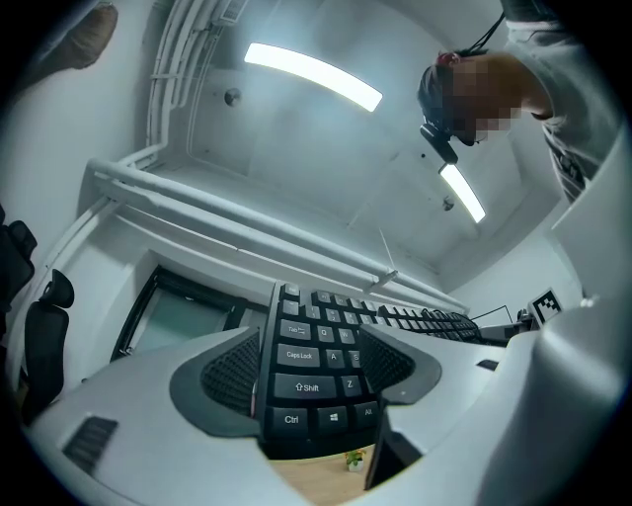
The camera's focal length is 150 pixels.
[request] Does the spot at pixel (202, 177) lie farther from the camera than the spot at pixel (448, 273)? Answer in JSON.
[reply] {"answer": false}
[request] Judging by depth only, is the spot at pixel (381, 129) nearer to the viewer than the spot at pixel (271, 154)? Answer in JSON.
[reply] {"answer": true}
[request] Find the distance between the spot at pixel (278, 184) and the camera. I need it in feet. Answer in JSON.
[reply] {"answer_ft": 6.3}
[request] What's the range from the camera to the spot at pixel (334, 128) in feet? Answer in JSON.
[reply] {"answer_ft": 4.6}
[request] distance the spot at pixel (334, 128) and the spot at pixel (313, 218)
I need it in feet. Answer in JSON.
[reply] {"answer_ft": 3.7}
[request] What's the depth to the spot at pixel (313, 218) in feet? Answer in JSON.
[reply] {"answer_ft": 6.2}
